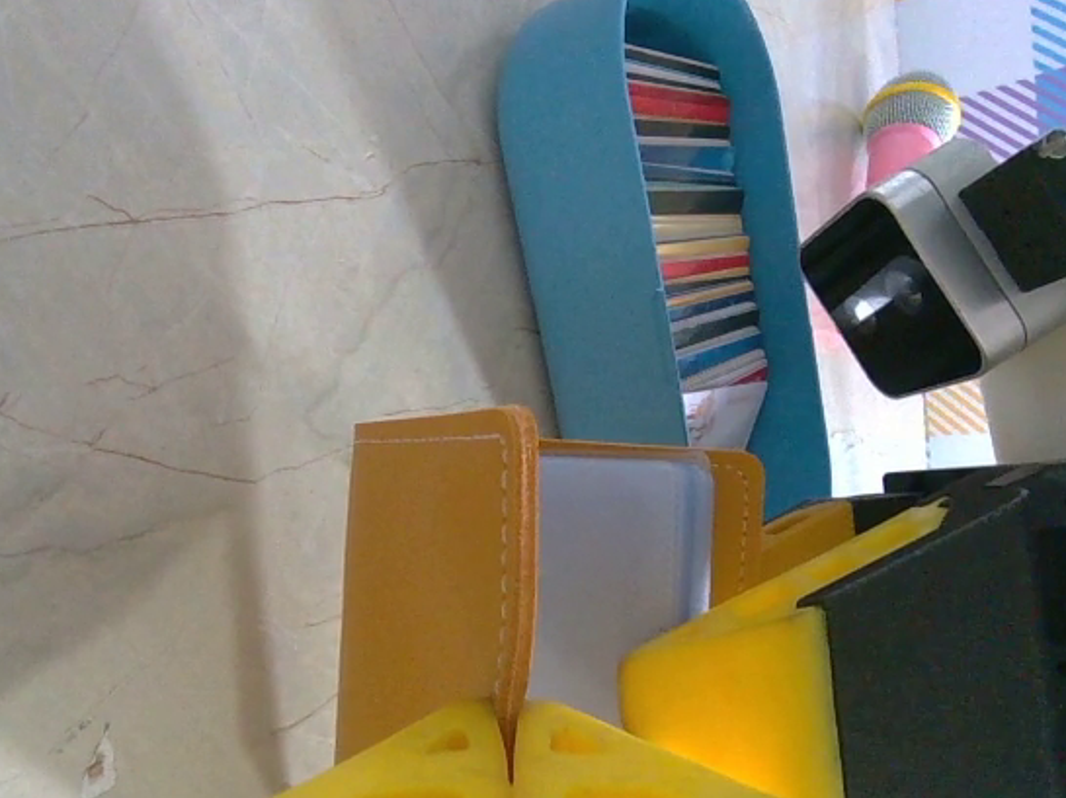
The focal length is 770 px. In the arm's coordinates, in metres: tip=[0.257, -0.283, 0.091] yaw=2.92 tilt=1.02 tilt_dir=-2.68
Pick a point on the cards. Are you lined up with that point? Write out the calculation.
Cards: at (701, 242)
Where the gripper would land, going straight down: (365, 717)
Gap right in the picture ≈ 0.137 m
Gap up in the picture ≈ 0.115 m
Picture right, in the arm's axes = (cos(yaw), sin(yaw)) = (cos(2.92), sin(2.92)) = (-0.976, 0.220)
Picture up, in the arm's axes = (-sin(yaw), cos(yaw)) = (-0.220, -0.976)
Move = gap right · picture right + gap up · picture up = 0.137 · (-0.976, 0.220) + 0.115 · (-0.220, -0.976) = (-0.159, -0.082) m
Goal = tip + move = (0.257, -0.283) + (-0.159, -0.082) = (0.098, -0.365) m
Distance to move = √((-0.159)² + (-0.082)²) = 0.179 m
Lined up (within 0.02 m)? 0.179 ≥ 0.02, so no
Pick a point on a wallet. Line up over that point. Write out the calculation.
Wallet: at (428, 574)
Where the gripper would land, going straight down: (365, 717)
Gap right in the picture ≈ 0.000 m
Gap up in the picture ≈ 0.021 m
Picture right, in the arm's axes = (cos(yaw), sin(yaw)) = (cos(2.92), sin(2.92)) = (-0.976, 0.220)
Picture up, in the arm's axes = (-sin(yaw), cos(yaw)) = (-0.220, -0.976)
Move = gap right · picture right + gap up · picture up = 0.000 · (-0.976, 0.220) + 0.021 · (-0.220, -0.976) = (-0.005, -0.020) m
Goal = tip + move = (0.257, -0.283) + (-0.005, -0.020) = (0.252, -0.303) m
Distance to move = √((-0.005)² + (-0.020)²) = 0.021 m
Lined up to begin with (within 0.02 m)? 0.021 ≥ 0.02, so no
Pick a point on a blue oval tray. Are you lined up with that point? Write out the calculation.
Blue oval tray: at (565, 221)
Where the gripper would land, going straight down: (365, 717)
Gap right in the picture ≈ 0.078 m
Gap up in the picture ≈ 0.105 m
Picture right, in the arm's axes = (cos(yaw), sin(yaw)) = (cos(2.92), sin(2.92)) = (-0.976, 0.220)
Picture up, in the arm's axes = (-sin(yaw), cos(yaw)) = (-0.220, -0.976)
Move = gap right · picture right + gap up · picture up = 0.078 · (-0.976, 0.220) + 0.105 · (-0.220, -0.976) = (-0.099, -0.085) m
Goal = tip + move = (0.257, -0.283) + (-0.099, -0.085) = (0.158, -0.368) m
Distance to move = √((-0.099)² + (-0.085)²) = 0.130 m
Lined up (within 0.02 m)? 0.130 ≥ 0.02, so no
